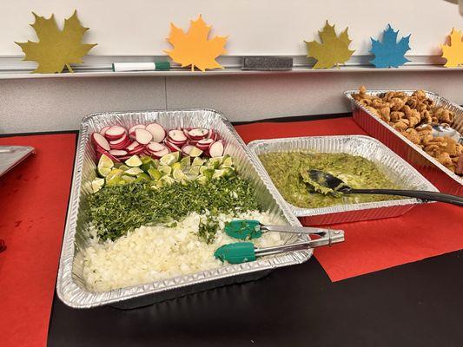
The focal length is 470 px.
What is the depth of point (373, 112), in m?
1.06
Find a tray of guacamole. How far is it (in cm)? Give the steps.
Pixel: (344, 166)
Edges: (250, 149), (436, 189)
Size in the image = √((436 - 250)² + (189 - 149)²) = 190 px
Physical size ≈ 36.4 cm
Depth = focal length × physical size / size in the image = 470 × 36.4 / 190 = 90.0 cm
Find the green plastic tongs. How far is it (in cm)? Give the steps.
Pixel: (257, 230)
Edges: (215, 251), (342, 233)
Size in the image = √((342 - 215)² + (251 - 233)²) = 128 px
Physical size ≈ 18.2 cm
Depth = focal length × physical size / size in the image = 470 × 18.2 / 128 = 66.8 cm
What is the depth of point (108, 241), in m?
0.72
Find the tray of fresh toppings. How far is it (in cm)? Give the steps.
Pixel: (164, 208)
Edges: (65, 238), (265, 179)
Size in the image = √((265 - 65)² + (238 - 179)²) = 209 px
Physical size ≈ 34.4 cm
Depth = focal length × physical size / size in the image = 470 × 34.4 / 209 = 77.4 cm
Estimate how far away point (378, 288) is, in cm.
69.8
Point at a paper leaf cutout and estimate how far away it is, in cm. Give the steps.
Pixel: (56, 44)
Edges: (23, 59), (88, 29)
Size in the image = √((88 - 23)² + (59 - 29)²) = 72 px
Physical size ≈ 13.3 cm
Depth = focal length × physical size / size in the image = 470 × 13.3 / 72 = 86.8 cm
